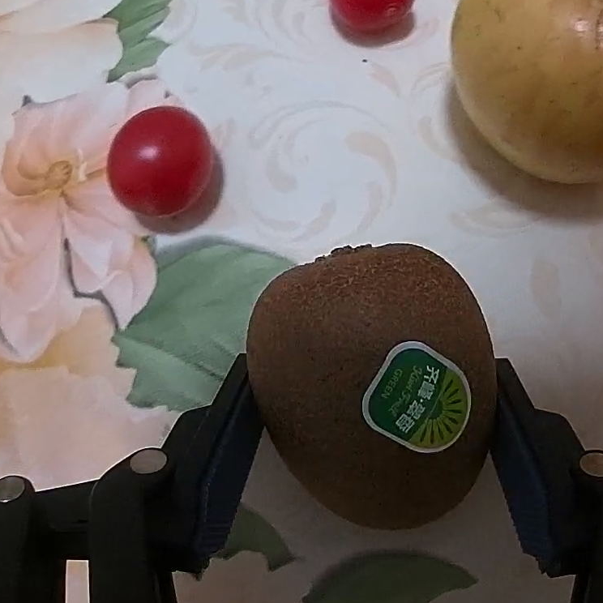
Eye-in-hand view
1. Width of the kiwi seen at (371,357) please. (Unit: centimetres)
I'd put it at 4.7 centimetres.
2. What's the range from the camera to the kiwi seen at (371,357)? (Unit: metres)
0.086 metres.
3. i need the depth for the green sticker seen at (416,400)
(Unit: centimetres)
Roughly 8.4 centimetres.
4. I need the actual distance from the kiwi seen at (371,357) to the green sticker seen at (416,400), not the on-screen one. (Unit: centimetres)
About 1.1 centimetres, straight-line.
